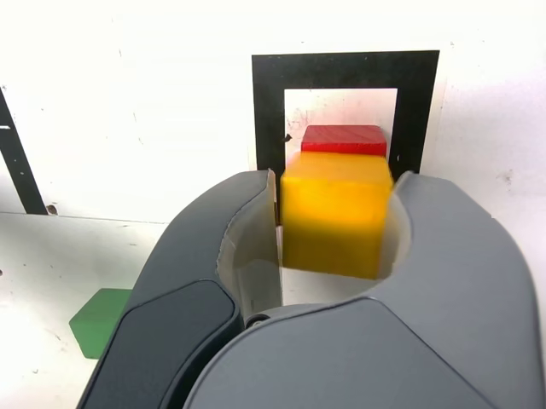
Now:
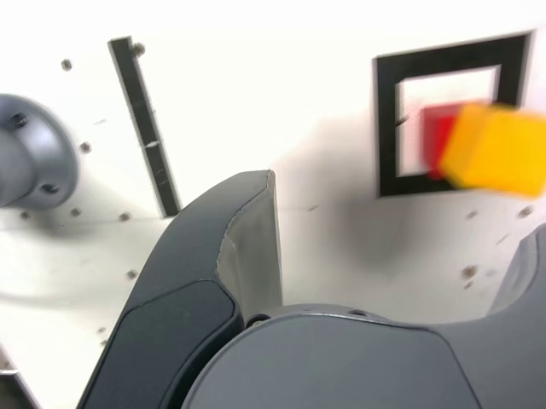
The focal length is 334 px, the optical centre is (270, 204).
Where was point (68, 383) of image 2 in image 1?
out of view
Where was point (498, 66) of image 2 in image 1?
[402, 86]
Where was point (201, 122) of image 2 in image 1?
[57, 109]
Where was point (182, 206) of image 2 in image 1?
[44, 204]
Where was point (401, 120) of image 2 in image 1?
[287, 137]
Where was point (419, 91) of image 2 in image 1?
[307, 104]
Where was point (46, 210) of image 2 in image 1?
out of view
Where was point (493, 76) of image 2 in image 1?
[396, 97]
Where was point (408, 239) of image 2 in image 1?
[296, 276]
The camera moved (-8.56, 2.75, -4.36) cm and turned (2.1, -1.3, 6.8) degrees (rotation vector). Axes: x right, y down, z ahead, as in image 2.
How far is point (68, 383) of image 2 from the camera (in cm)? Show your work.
Same point in image 1: out of view, so can't triangulate
Depth ~ 43.6 cm
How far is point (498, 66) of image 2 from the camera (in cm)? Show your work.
Same point in image 1: (402, 86)
Lens distortion: small
Without the rotation = (402, 86) rotated by (-2.1, 1.3, -6.8) degrees = (395, 84)
Shift in x = 395 - 498 = -103 px
Pixels from centre = 395 - 270 = 125 px
Depth = (focal length * move right - pixels from centre * move ahead) / shift = (334 * (-8.56) - 125 * (-4.36)) / (-103) = (-2859.04 - (-545)) / (-103) = -2314.04 / (-103) = 22.5 cm
